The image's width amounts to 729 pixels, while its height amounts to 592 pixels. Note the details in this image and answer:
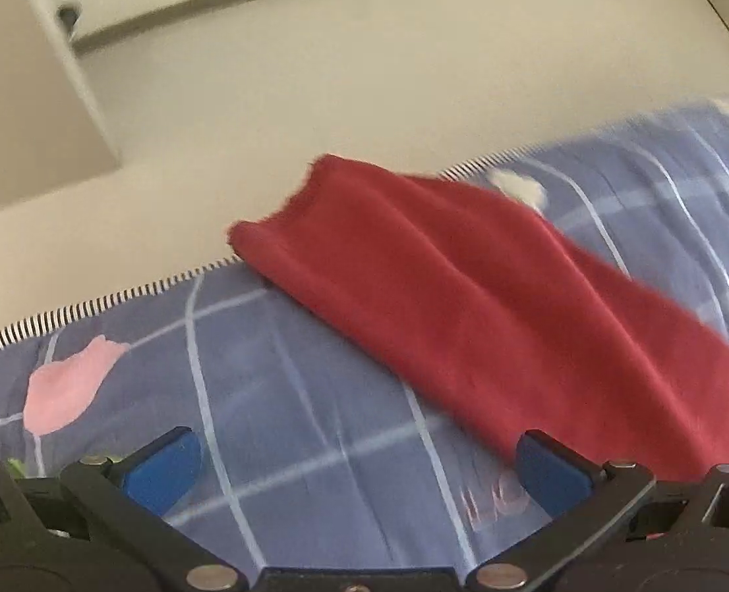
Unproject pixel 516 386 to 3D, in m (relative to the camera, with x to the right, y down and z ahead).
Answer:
(0.060, 0.036, 0.187)

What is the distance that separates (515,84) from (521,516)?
37.03 inches

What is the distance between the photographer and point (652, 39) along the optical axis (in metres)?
1.071

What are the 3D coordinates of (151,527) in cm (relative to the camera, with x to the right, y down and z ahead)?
(-3.5, 3.7, 6.8)

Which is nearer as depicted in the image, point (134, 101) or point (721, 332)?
point (721, 332)

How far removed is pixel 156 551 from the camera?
0.063m

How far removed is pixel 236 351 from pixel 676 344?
0.199 m

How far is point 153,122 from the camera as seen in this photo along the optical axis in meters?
0.758

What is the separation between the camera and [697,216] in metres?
0.235

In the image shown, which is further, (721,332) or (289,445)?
(721,332)

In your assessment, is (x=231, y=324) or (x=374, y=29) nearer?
(x=231, y=324)

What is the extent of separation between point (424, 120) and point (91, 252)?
61.6 centimetres

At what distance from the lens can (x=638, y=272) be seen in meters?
0.215

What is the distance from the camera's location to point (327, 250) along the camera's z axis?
203 millimetres

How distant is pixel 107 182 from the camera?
72.3cm

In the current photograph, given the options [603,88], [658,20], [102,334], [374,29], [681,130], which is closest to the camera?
[102,334]

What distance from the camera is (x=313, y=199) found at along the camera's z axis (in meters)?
0.222

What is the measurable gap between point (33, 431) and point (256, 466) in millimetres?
94

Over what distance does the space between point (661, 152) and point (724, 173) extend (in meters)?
0.056

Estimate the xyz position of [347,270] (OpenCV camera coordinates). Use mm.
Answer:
(-7, -10, 198)

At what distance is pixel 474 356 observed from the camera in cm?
18.7

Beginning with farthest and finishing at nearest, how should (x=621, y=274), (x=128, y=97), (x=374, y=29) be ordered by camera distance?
(x=374, y=29) > (x=128, y=97) > (x=621, y=274)

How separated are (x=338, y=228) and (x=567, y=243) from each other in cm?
10.5
